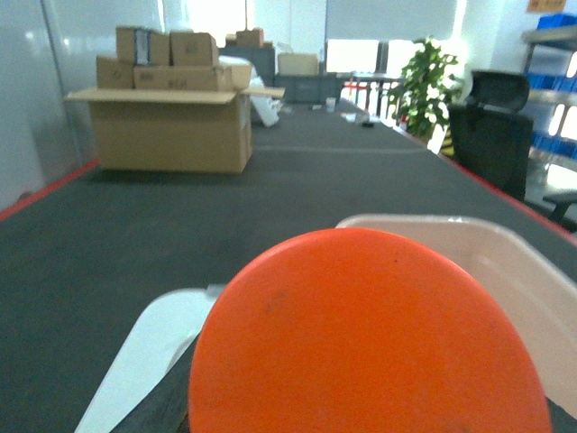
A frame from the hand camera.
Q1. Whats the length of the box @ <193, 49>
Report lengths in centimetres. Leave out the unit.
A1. 14.1

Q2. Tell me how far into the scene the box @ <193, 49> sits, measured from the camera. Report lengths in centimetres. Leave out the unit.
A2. 106.6

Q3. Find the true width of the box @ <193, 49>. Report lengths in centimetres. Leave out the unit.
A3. 8.8

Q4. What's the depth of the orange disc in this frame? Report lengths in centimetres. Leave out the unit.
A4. 6.6

